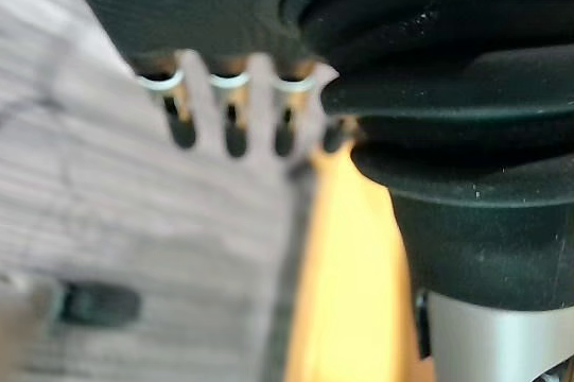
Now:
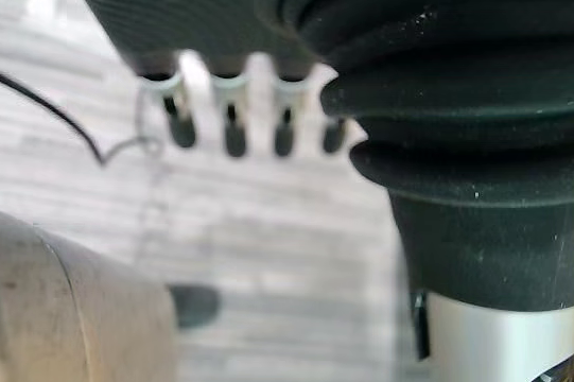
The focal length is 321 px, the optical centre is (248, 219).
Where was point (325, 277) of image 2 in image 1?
[213, 267]
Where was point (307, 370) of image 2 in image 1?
[178, 356]
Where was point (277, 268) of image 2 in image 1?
[165, 253]
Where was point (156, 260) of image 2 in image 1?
[31, 228]
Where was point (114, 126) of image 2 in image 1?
[9, 85]
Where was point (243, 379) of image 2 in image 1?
[108, 359]
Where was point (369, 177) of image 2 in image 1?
on the gripper
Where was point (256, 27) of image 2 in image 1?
on the gripper
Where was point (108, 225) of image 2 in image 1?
out of view
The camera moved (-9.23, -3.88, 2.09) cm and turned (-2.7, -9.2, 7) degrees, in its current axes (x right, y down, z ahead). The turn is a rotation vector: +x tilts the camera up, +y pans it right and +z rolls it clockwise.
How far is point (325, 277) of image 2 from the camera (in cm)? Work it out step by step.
Match in image 1: (213, 267)
Lens distortion: small
Without the rotation = (213, 267) rotated by (2.7, 9.2, -7) degrees = (270, 252)
Shift in x = 270 - 325 = -55 px
Pixels from centre = 270 - 248 = 22 px
Depth = (focal length × move right - pixels from centre × move ahead) / shift = (321 × (-9.23) - 22 × 2.09) / (-55) = (-2962.83 - 45.98) / (-55) = -3008.81 / (-55) = 54.7 cm
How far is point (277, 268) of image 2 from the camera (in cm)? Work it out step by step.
Match in image 1: (165, 253)
Lens distortion: small
Without the rotation = (165, 253) rotated by (2.7, 9.2, -7) degrees = (222, 244)
Shift in x = 222 - 277 = -55 px
Pixels from centre = 222 - 248 = -26 px
Depth = (focal length × move right - pixels from centre × move ahead) / shift = (321 × (-9.23) - (-26) × 2.09) / (-55) = (-2962.83 - (-54.34)) / (-55) = -2908.49 / (-55) = 52.9 cm
